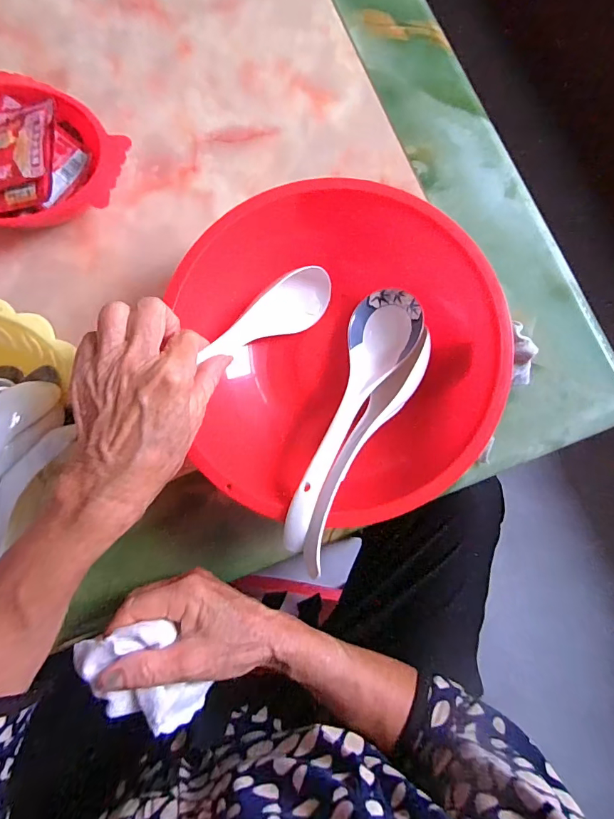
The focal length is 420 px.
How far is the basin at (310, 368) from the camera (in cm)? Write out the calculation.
Opposite edges: (165, 300), (507, 302)
True size ≈ 27.5 cm
Size in pixels = √((507 - 165)² + (302 - 300)²) = 342 px
Depth = focal length · true size / size in pixels = 420 · 27.5 / 342 = 33.8 cm
